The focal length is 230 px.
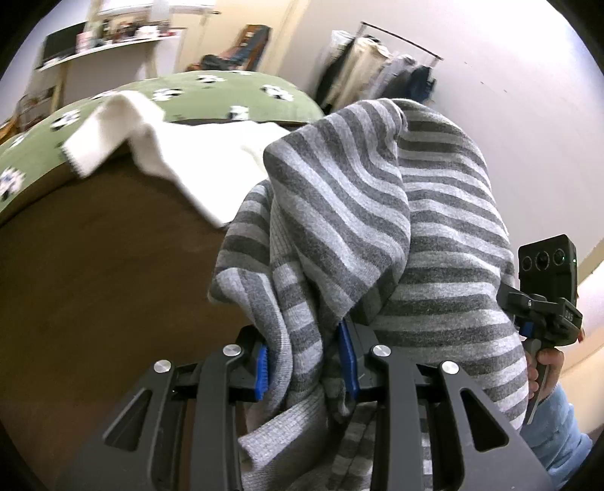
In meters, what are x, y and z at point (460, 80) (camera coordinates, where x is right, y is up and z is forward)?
(1.066, 1.161, 0.981)

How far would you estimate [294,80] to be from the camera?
1.828 meters

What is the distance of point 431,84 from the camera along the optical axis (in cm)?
105.7

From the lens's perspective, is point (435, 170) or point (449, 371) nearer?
point (449, 371)

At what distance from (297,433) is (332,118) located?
0.526ft

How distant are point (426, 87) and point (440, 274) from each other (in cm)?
156.8

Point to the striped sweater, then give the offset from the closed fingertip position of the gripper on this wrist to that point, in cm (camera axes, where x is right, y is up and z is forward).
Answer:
(359, 208), offset (2.9, 5.7, -1.3)

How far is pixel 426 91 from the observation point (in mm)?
1087

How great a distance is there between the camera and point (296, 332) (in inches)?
3.62

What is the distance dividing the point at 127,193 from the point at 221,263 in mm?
460

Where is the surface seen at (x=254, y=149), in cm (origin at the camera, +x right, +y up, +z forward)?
(-13.4, 27.5, 58.1)

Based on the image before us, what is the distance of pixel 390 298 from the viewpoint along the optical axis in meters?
0.111

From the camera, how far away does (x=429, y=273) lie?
0.106 m

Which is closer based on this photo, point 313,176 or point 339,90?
point 313,176

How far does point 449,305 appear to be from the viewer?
0.096 metres

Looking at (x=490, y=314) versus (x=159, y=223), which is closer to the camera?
(x=490, y=314)

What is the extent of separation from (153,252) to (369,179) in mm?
375

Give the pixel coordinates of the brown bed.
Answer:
(94, 283)

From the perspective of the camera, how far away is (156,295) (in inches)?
12.14
